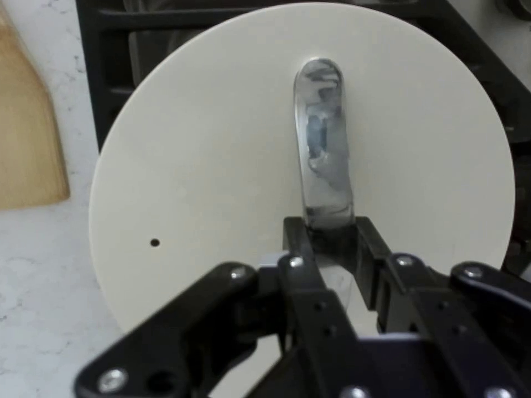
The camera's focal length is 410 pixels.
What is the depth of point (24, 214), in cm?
24.7
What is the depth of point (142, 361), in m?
0.086
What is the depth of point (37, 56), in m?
0.228
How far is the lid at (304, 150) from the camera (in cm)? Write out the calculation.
True size ≈ 17.4 cm
Edges: (92, 187), (498, 117)
Size in pixels = √((498 - 92)² + (187 - 117)²) = 412 px
Distance = focal length · true size / size in pixels = 410 · 17.4 / 412 = 17.3 cm
